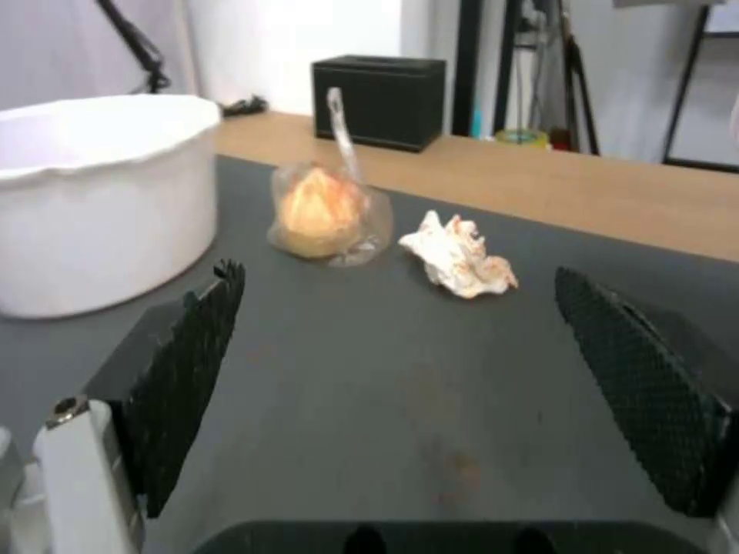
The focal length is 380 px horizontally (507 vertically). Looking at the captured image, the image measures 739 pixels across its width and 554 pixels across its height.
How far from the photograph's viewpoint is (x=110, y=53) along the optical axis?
833 mm

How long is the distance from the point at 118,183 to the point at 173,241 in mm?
56

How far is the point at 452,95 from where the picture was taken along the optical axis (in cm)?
80.3

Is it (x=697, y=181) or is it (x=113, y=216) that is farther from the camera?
(x=697, y=181)

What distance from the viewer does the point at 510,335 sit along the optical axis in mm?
257

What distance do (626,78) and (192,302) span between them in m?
2.835

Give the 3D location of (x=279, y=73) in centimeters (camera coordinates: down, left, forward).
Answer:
(-32.9, 19.9, 80.4)

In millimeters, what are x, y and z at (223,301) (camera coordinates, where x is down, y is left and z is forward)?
(5, 42, 107)

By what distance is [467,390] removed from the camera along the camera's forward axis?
8.68 inches

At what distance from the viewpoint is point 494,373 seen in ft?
0.758

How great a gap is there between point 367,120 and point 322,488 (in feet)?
1.670

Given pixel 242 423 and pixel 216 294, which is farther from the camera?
pixel 242 423

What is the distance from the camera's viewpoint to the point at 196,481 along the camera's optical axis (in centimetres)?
17.8

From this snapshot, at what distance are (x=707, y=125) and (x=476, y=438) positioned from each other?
2845 mm

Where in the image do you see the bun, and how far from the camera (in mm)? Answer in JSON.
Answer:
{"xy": [320, 211], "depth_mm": 326}

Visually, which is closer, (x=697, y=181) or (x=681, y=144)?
(x=697, y=181)

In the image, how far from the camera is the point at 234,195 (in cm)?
44.9

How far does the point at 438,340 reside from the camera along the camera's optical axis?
251 millimetres
